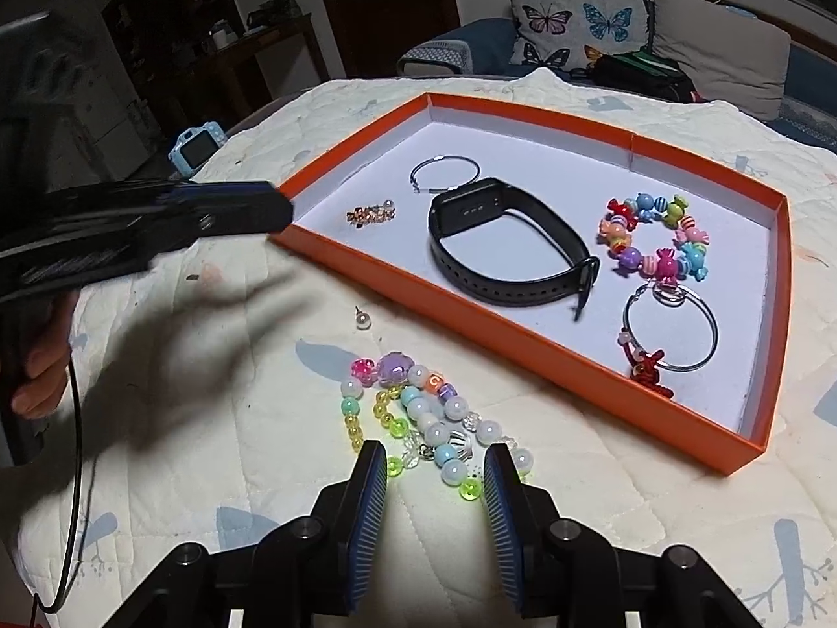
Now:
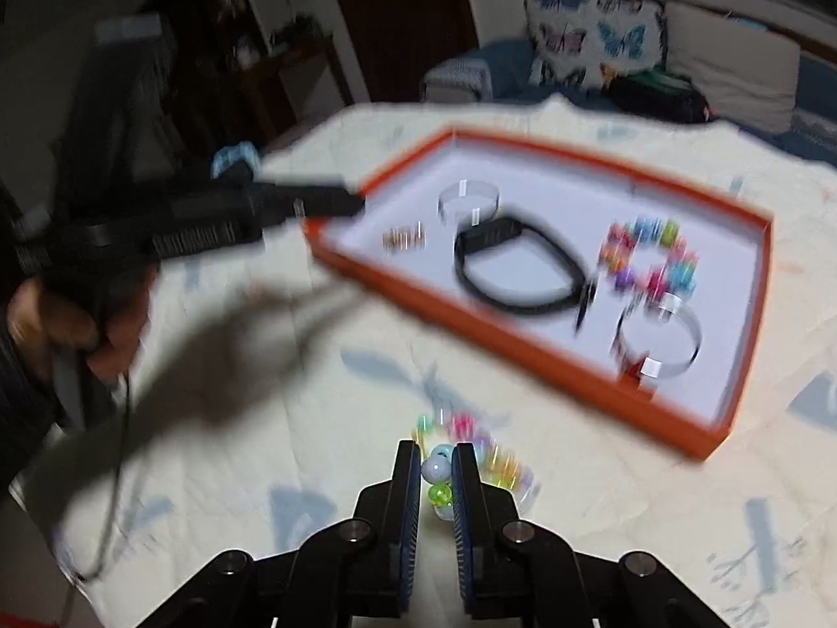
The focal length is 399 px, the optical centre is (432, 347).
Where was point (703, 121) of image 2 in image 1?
[693, 102]
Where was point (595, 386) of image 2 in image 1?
[599, 386]
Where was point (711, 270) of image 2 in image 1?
[723, 255]
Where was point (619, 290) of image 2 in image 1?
[623, 275]
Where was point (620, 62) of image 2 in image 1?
[605, 44]
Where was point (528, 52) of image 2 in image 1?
[510, 32]
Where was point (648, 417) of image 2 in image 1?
[661, 423]
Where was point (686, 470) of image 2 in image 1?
[706, 486]
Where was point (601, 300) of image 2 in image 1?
[603, 286]
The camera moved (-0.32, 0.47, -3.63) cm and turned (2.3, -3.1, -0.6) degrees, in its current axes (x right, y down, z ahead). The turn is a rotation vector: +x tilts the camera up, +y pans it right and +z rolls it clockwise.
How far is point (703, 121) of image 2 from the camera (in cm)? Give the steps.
Match in image 1: (693, 102)
Lens distortion: too large to triangulate
Estimated depth ≈ 99.8 cm
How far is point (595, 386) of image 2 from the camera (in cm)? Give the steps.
Match in image 1: (599, 386)
Lens distortion: too large to triangulate
Estimated depth ≈ 16.9 cm
